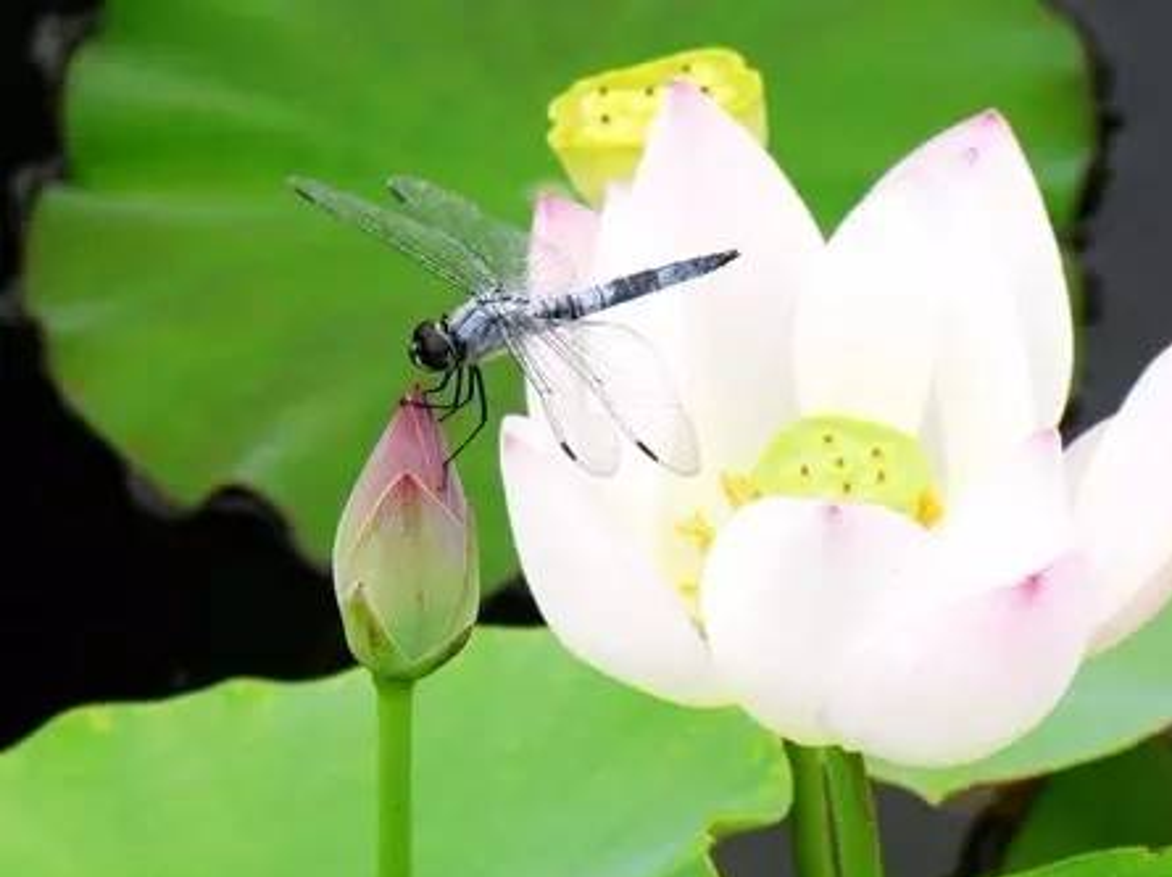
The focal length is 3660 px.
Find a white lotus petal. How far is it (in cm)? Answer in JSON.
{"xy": [599, 575], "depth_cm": 54.3}
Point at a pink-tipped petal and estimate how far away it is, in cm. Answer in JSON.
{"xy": [733, 298], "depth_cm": 59.8}
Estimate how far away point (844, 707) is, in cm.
54.0
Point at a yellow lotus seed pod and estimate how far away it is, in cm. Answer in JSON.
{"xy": [630, 111], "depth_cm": 66.3}
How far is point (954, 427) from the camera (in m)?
0.59
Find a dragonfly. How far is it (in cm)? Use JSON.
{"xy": [533, 325], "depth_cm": 58.2}
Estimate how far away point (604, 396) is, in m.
0.57
